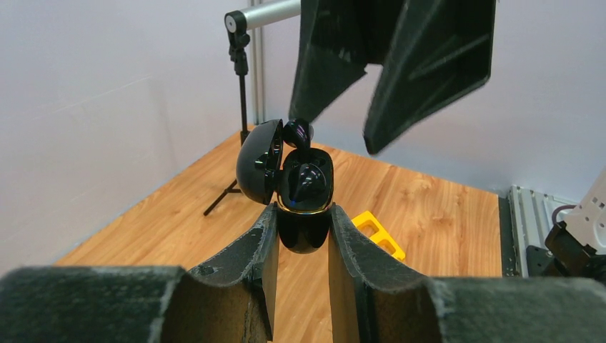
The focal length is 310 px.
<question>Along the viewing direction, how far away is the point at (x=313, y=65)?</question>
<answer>176 millimetres</answer>
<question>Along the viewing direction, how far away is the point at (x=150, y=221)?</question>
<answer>607 millimetres</answer>
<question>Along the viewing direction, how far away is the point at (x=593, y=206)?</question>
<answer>407 millimetres</answer>
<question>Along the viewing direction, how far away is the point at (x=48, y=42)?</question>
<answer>427 millimetres</answer>
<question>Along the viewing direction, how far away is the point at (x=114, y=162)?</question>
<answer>573 millimetres</answer>
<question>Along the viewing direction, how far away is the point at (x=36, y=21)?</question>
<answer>408 millimetres</answer>
